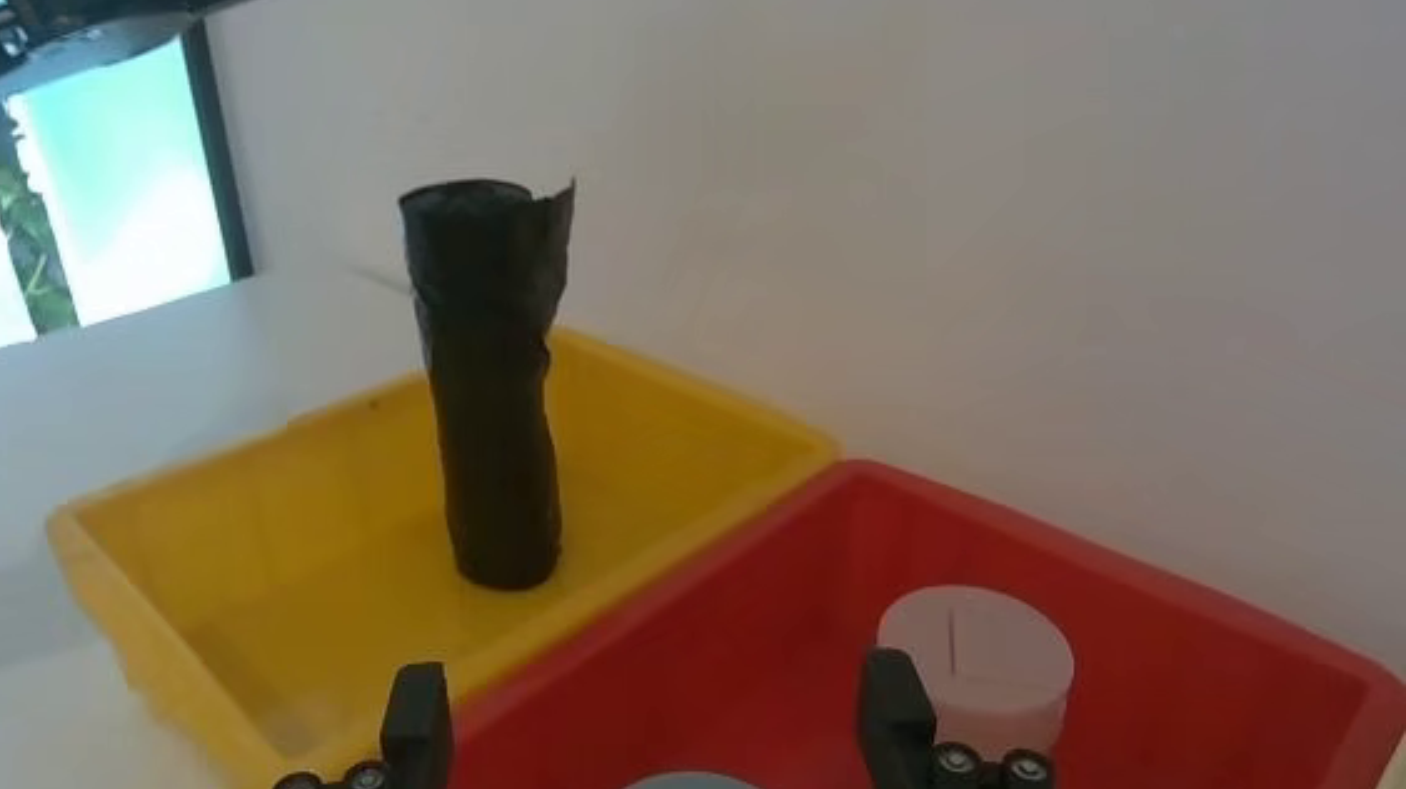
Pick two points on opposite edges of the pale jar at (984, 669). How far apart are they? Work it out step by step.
Physical span ≈ 4.9 cm
Edges: (883, 625), (1066, 705)
Span in the image = √((1066 - 883)² + (705 - 625)²) = 200 px
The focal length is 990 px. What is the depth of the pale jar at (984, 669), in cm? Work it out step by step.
Depth = focal length · physical span / span in the image = 990 · 4.9 / 200 = 24.3 cm
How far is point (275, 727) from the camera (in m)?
0.348
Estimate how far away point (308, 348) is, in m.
0.635
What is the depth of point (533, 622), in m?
0.292
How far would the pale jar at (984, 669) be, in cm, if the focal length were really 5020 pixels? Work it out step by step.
Depth = focal length · physical span / span in the image = 5020 · 4.9 / 200 = 123.0 cm
